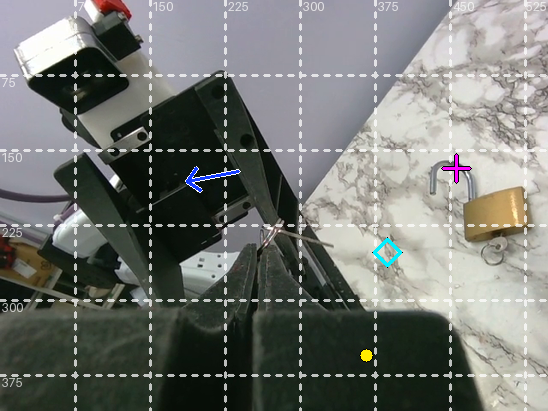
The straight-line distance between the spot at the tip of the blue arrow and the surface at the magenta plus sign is 0.377 m.
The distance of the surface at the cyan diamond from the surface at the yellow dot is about 0.499 m.
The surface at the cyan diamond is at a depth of 0.502 m.
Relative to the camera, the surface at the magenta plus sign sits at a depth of 0.442 m.
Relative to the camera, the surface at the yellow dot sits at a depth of 0.031 m.
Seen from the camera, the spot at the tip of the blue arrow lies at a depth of 0.209 m.
